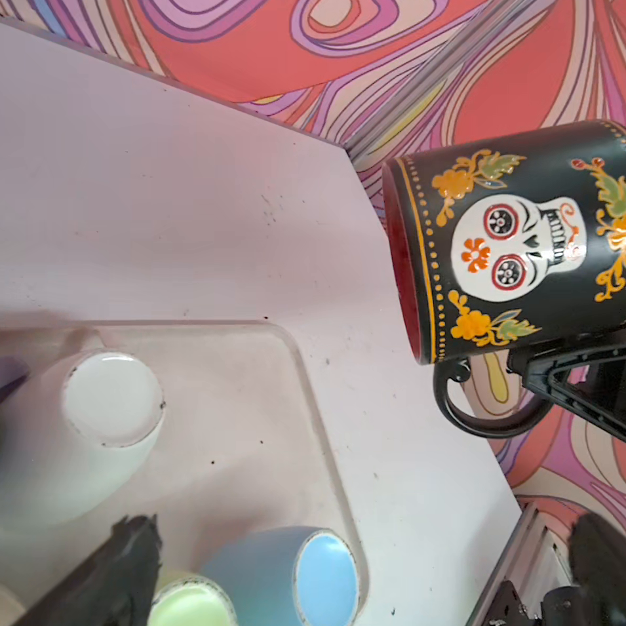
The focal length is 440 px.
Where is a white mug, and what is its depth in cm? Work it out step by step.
Position in the image: (83, 417)
Endpoints: (17, 391), (114, 491)
Apparent span = √((114 - 17)² + (491 - 391)²) = 139 px
Actual span ≈ 7.0 cm
Distance = focal length · actual span / apparent span = 440 · 7.0 / 139 = 22.2 cm
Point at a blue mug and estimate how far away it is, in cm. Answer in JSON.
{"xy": [284, 573], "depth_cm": 26.3}
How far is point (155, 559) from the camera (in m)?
0.095
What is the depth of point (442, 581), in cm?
51.0
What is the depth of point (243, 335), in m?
0.453
